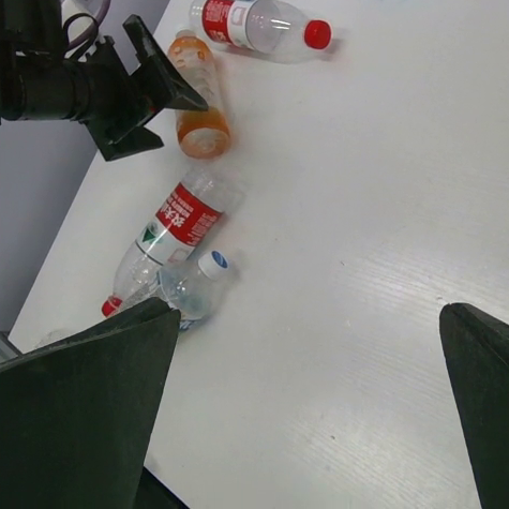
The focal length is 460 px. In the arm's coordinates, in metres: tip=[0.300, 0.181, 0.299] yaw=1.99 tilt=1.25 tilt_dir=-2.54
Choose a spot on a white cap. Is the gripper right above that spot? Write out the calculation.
White cap: at (212, 263)
Where the gripper would land: (474, 369)
Offset right in the picture ≈ -0.256 m
Offset up in the picture ≈ 0.118 m
Picture right, in the arm's axes = (cos(yaw), sin(yaw)) = (cos(1.99), sin(1.99)) = (-0.407, 0.913)
Picture up, in the arm's axes = (-sin(yaw), cos(yaw)) = (-0.913, -0.407)
Move = offset right × picture right + offset up × picture up = -0.256 × (-0.407, 0.913) + 0.118 × (-0.913, -0.407) = (-0.004, -0.282) m
Target = tip + move = (0.300, 0.181) + (-0.004, -0.282) = (0.296, -0.101) m
Length of the move = √((-0.004)² + (-0.282)²) = 0.282 m
Lined up (within 0.02 m)? 0.282 ≥ 0.02, so no
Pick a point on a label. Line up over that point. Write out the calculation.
Label: at (183, 220)
Where the gripper would land: (474, 369)
Offset right in the picture ≈ -0.297 m
Offset up in the picture ≈ 0.174 m
Picture right, in the arm's axes = (cos(yaw), sin(yaw)) = (cos(1.99), sin(1.99)) = (-0.407, 0.913)
Picture up, in the arm's axes = (-sin(yaw), cos(yaw)) = (-0.913, -0.407)
Move = offset right × picture right + offset up × picture up = -0.297 × (-0.407, 0.913) + 0.174 × (-0.913, -0.407) = (-0.038, -0.342) m
Target = tip + move = (0.300, 0.181) + (-0.038, -0.342) = (0.262, -0.161) m
Length of the move = √((-0.038)² + (-0.342)²) = 0.344 m
Lined up before the move (within 0.02 m)? 0.344 ≥ 0.02, so no
